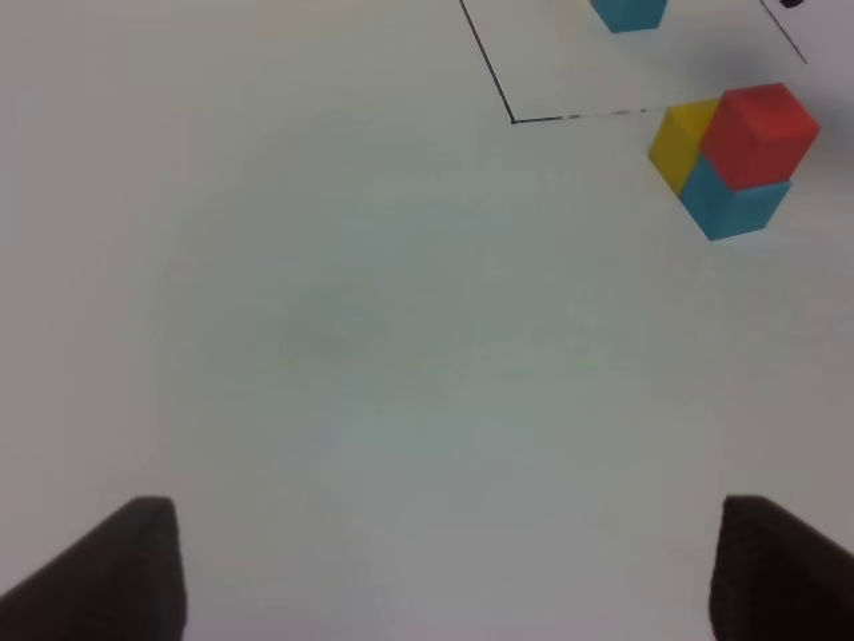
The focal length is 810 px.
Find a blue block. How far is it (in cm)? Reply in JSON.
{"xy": [725, 212], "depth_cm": 47.3}
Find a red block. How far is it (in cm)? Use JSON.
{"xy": [761, 132], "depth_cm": 43.6}
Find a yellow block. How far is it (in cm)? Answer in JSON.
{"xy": [674, 152], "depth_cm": 49.5}
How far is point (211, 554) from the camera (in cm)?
35.3
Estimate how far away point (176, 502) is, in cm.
36.5
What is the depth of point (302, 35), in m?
0.574
